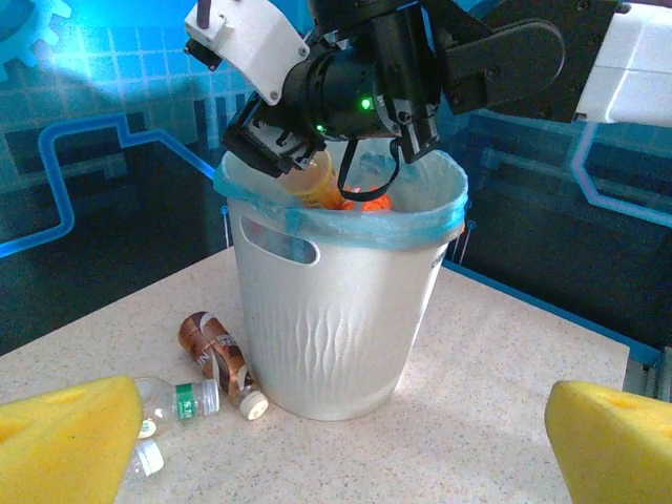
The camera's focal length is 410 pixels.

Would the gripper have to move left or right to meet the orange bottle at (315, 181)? left
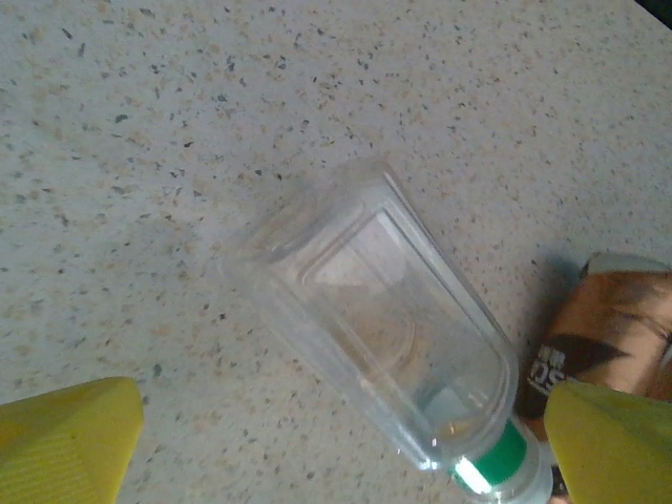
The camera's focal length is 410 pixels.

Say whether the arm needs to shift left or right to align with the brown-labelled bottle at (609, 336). right
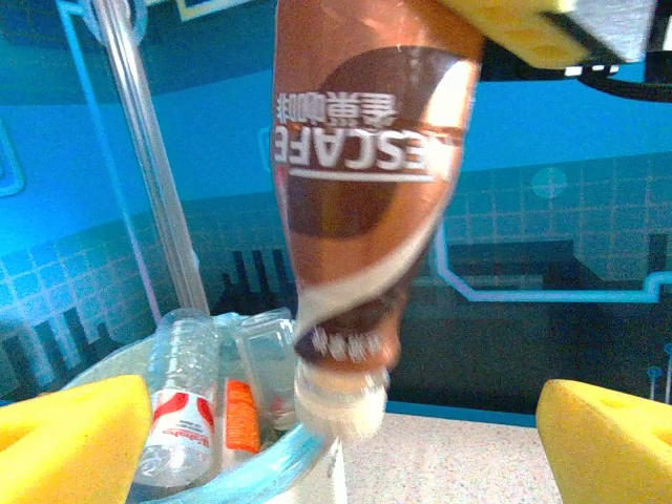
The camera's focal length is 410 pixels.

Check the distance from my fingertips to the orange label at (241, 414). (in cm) 32.8 centimetres
